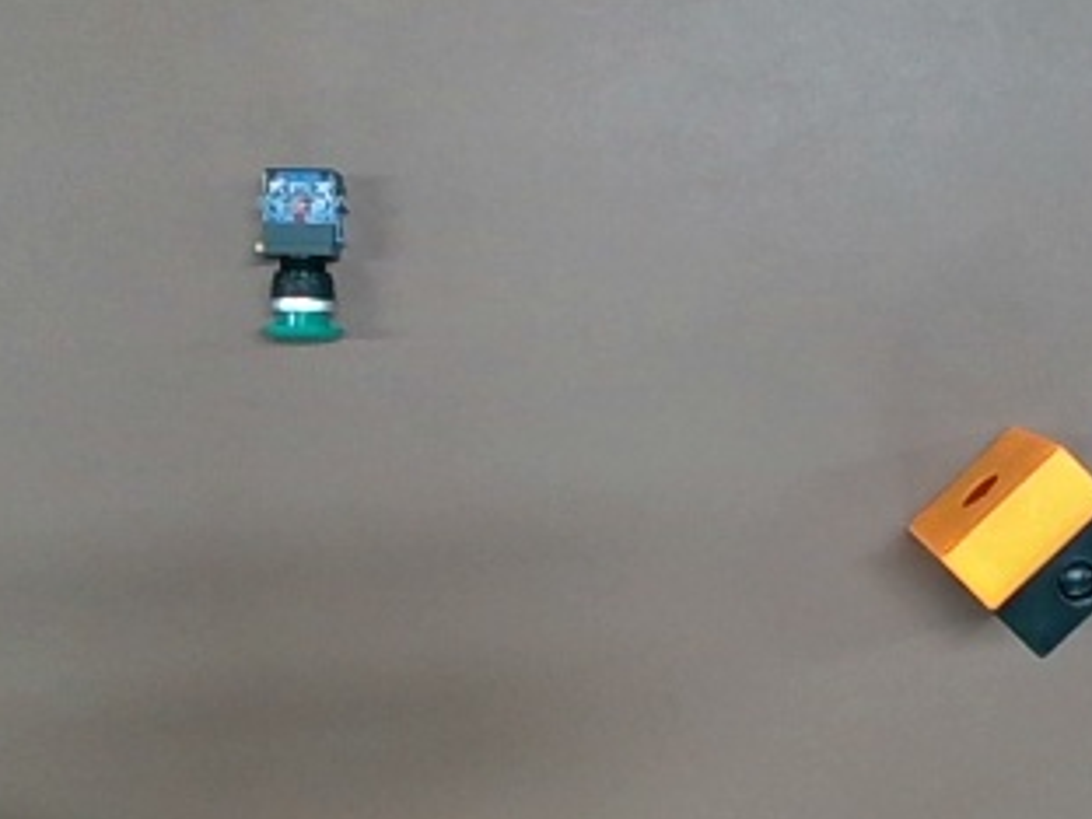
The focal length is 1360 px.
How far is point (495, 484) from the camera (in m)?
0.663
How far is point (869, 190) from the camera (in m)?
0.641
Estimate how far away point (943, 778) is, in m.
0.678
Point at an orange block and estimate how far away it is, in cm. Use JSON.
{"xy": [1023, 495], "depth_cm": 58.3}
